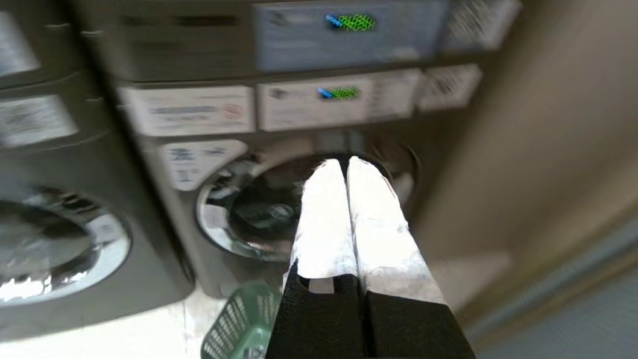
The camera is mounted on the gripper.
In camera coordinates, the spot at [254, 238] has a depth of 1.038 metres.
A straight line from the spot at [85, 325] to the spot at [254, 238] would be 0.729 metres long.
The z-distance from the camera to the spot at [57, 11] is 0.508 metres.
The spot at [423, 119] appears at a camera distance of 0.784 metres.
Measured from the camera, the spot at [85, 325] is 1.278 metres away.
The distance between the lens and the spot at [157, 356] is 1.261 metres.
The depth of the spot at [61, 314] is 1.161 metres.
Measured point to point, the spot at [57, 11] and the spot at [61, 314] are 1.005 metres apart.
